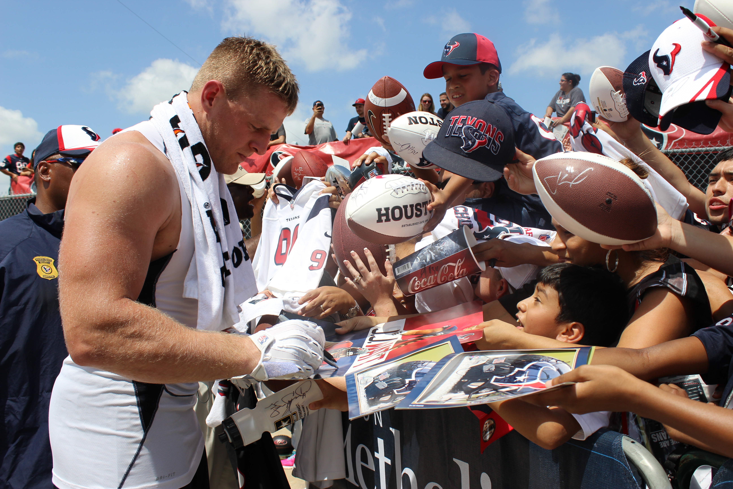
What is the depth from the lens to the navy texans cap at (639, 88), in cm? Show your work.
Edge pixels: (634, 59), (654, 127)
True size across the view ≈ 34.0 cm
Apparent size = sqrt((654 - 634)^2 + (127 - 59)^2) = 71 px
Focal length ≈ 460 px
Depth = focal length * true size / apparent size = 460 * 34.0 / 71 = 220.3 cm
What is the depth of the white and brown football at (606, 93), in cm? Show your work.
Edge pixels: (604, 65), (611, 121)
True size across the view ≈ 35.6 cm
Apparent size = sqrt((611 - 604)^2 + (121 - 65)^2) = 56 px
Depth = focal length * true size / apparent size = 460 * 35.6 / 56 = 292.4 cm
